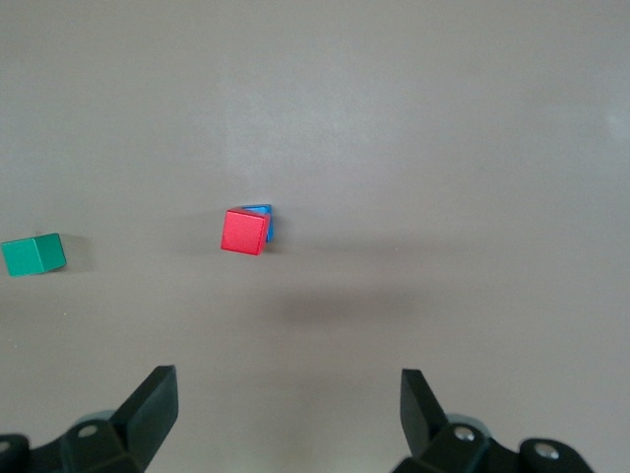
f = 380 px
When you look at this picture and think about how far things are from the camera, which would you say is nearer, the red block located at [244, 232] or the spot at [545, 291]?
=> red block located at [244, 232]
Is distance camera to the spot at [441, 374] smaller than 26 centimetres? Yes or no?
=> No
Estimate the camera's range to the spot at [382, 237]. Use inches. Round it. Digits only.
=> 22
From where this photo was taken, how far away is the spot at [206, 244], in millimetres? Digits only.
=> 568
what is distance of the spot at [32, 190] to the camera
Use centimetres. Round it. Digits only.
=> 56
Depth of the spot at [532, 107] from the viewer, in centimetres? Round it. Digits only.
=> 54
